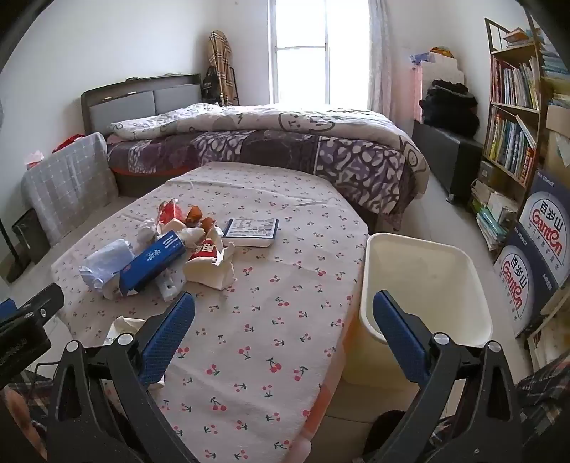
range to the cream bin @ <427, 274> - 37.4 centimetres
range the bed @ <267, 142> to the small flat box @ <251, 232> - 42.9 centimetres
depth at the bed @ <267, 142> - 67.2 centimetres
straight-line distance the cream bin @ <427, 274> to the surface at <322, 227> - 24.1 centimetres
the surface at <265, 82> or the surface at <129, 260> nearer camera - the surface at <129, 260>
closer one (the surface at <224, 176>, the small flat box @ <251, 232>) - the small flat box @ <251, 232>
